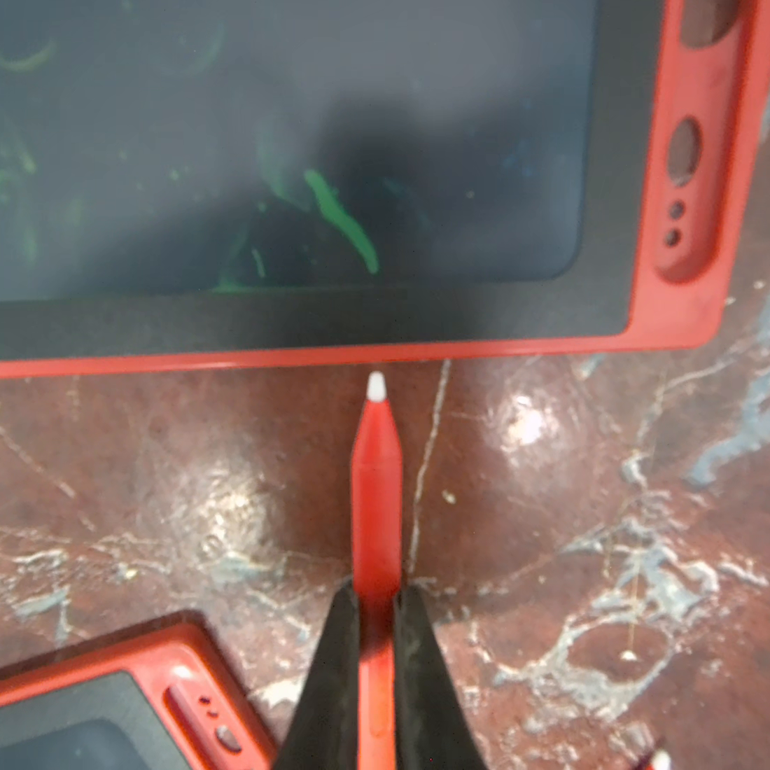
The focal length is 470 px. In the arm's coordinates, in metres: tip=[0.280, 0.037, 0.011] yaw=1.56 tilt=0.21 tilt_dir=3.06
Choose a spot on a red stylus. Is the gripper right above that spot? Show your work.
Red stylus: at (378, 465)
Going straight down, the gripper lands at: (376, 613)
Error right in the image ≈ 0.000 m
Error up in the image ≈ 0.033 m
Image right, in the arm's axes = (cos(yaw), sin(yaw)) = (cos(1.56), sin(1.56)) = (0.011, 1.000)
Image up, in the arm's axes = (-sin(yaw), cos(yaw)) = (-1.000, 0.011)
Move = error right × image right + error up × image up = 0.000 × (0.011, 1.000) + 0.033 × (-1.000, 0.011) = (-0.033, 0.000) m
Goal = tip + move = (0.280, 0.037) + (-0.033, 0.000) = (0.247, 0.037) m
Length of the move = √((-0.033)² + 0.000²) = 0.033 m
Lined up (within 0.02 m)? 0.033 ≥ 0.02, so no
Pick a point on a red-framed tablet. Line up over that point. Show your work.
Red-framed tablet: at (37, 173)
Going straight down, the gripper lands at: (376, 613)
Error right in the image ≈ -0.052 m
Error up in the image ≈ 0.078 m
Image right, in the arm's axes = (cos(yaw), sin(yaw)) = (cos(1.56), sin(1.56)) = (0.011, 1.000)
Image up, in the arm's axes = (-sin(yaw), cos(yaw)) = (-1.000, 0.011)
Move = error right × image right + error up × image up = -0.052 × (0.011, 1.000) + 0.078 × (-1.000, 0.011) = (-0.079, -0.051) m
Goal = tip + move = (0.280, 0.037) + (-0.079, -0.051) = (0.201, -0.014) m
Length of the move = √((-0.079)² + (-0.051)²) = 0.094 m
Lined up before moving (within 0.02 m)? 0.094 ≥ 0.02, so no
